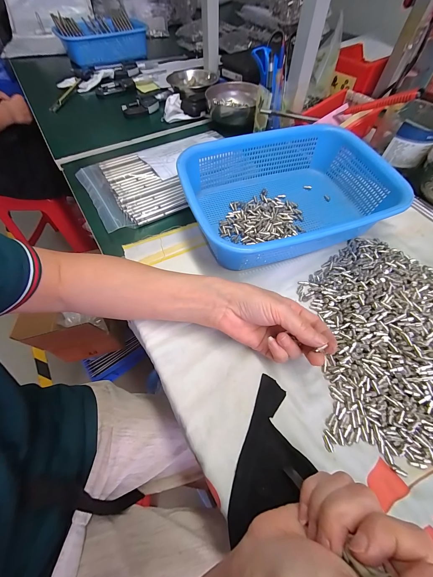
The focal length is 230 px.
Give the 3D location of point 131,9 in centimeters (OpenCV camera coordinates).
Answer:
(-37.1, -121.3, 101.7)

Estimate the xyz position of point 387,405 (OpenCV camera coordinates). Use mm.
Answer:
(168, 114, 228)

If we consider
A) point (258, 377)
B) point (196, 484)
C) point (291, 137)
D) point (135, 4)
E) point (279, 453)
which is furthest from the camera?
point (135, 4)

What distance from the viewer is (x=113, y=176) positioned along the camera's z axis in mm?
396

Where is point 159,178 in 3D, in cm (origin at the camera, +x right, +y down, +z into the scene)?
(-9.7, -18.7, 39.8)

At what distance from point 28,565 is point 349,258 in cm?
51.6

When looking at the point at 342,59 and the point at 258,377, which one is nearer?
the point at 258,377

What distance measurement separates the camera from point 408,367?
23.9 centimetres

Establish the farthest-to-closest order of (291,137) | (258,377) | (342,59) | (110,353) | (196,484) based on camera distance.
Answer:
(110,353) → (342,59) → (196,484) → (291,137) → (258,377)

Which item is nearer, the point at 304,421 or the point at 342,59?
the point at 304,421

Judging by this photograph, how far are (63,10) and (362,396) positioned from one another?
165.3 cm

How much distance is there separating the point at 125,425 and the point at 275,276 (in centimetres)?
34.6

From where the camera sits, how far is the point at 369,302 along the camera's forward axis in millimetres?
274

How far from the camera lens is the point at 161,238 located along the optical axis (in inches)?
13.96

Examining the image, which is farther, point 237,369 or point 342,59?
point 342,59

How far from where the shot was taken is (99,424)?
0.38 metres

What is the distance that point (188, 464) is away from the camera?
426 mm

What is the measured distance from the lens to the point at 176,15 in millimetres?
1007

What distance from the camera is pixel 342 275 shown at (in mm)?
304

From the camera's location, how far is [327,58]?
1.597 feet

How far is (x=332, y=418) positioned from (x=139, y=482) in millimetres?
349

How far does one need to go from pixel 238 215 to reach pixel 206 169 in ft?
0.29

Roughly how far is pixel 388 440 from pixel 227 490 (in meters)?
0.15
